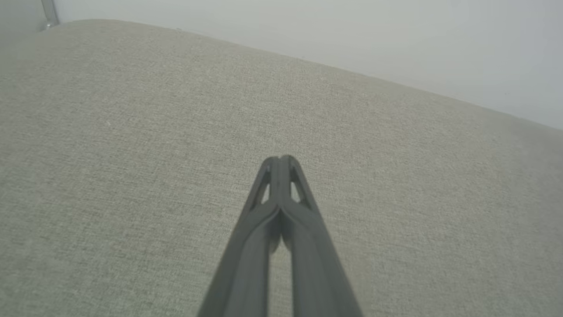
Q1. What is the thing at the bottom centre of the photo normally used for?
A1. Gripping and picking up objects

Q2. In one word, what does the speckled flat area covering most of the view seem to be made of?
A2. Fabric

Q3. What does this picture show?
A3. A grey two-fingered gripper points out over a plain, speckled grey-beige surface with a pale wall behind it.

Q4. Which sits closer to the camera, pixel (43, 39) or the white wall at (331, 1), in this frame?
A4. Pixel (43, 39).

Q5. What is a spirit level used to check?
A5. Whether a surface is level

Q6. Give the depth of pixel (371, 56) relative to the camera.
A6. 600mm.

